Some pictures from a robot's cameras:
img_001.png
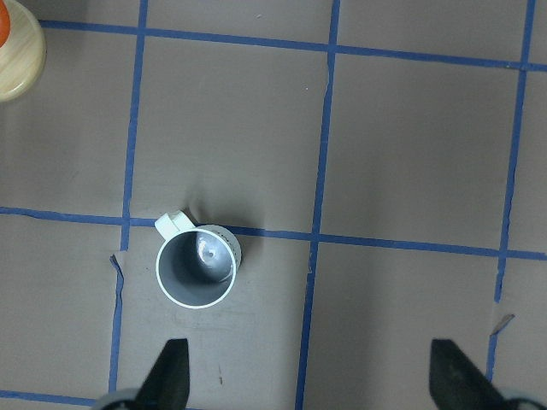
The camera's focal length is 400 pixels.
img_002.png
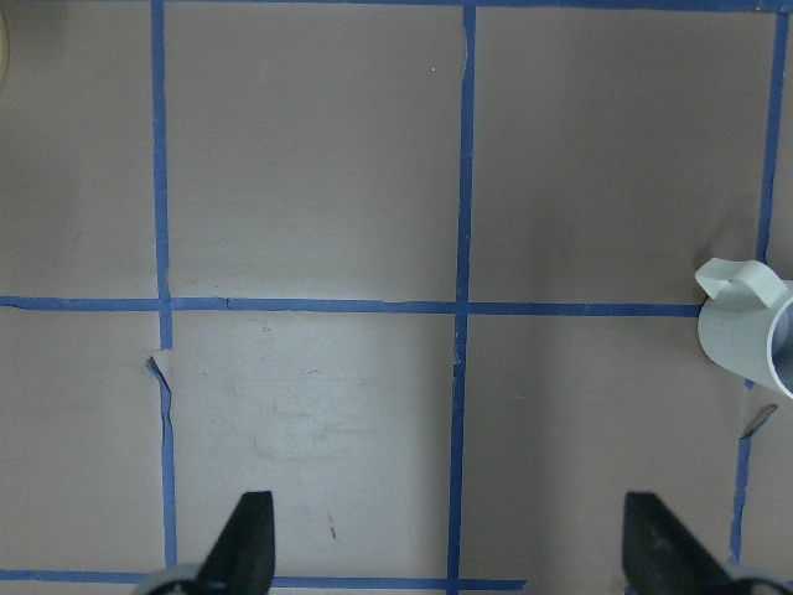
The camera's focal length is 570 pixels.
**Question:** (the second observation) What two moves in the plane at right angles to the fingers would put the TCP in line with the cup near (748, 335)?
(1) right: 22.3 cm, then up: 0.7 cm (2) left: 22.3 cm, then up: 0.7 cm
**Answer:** 1

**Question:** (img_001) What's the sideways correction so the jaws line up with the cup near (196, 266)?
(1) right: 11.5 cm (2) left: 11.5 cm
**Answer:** 2

